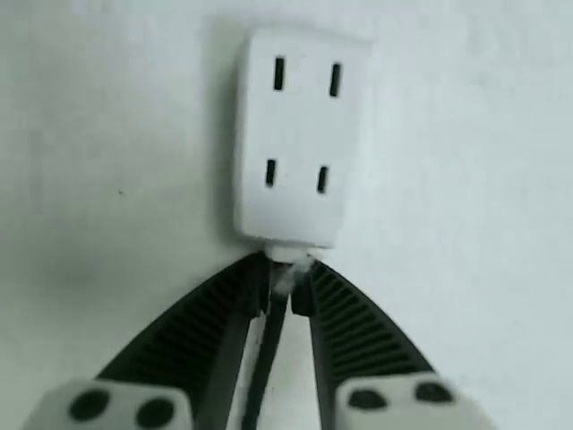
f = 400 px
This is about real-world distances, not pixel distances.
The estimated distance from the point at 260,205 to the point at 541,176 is 0.079 m.
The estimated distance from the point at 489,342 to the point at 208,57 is 0.119 m.
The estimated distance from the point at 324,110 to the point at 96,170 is 0.065 m.
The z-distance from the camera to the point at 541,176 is 0.113 m.
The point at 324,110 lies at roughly 0.092 m from the camera.
